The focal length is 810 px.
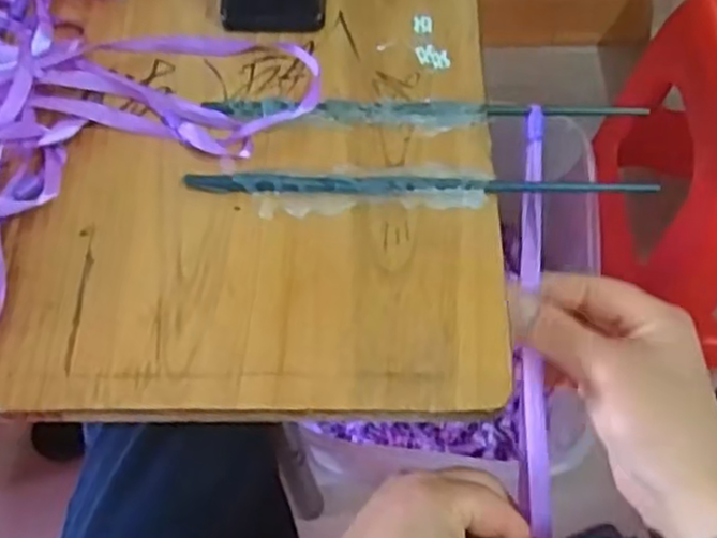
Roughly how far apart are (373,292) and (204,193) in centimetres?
10.1

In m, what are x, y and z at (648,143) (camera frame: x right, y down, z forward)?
(0.337, -0.147, 0.935)

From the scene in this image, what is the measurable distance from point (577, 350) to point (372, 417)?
0.101 meters

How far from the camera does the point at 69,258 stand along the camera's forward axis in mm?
395

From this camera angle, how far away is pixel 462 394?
362 mm

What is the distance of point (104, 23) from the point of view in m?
0.470

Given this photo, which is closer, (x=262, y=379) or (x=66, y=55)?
(x=262, y=379)

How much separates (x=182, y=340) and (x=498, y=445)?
67.2 centimetres

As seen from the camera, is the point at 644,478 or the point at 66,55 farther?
the point at 66,55

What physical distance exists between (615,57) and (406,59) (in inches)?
41.54

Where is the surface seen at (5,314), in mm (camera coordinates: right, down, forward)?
(-167, 21, 383)

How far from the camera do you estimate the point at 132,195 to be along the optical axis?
0.410 meters

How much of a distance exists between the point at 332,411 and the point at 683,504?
15.7cm

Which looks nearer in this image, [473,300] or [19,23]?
[473,300]

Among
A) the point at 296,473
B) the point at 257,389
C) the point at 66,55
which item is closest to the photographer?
the point at 257,389

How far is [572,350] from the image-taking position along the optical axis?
0.383m

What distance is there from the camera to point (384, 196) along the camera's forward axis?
40.6 cm

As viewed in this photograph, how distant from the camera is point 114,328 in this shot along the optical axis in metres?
0.378

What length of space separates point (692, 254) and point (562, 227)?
15.0cm

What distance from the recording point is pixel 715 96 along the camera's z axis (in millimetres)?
783

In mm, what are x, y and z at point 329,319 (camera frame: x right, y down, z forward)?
(-14, 23, 379)

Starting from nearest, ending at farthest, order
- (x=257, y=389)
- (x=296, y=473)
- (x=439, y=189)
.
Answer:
(x=257, y=389)
(x=439, y=189)
(x=296, y=473)

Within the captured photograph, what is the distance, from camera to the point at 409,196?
40.5cm
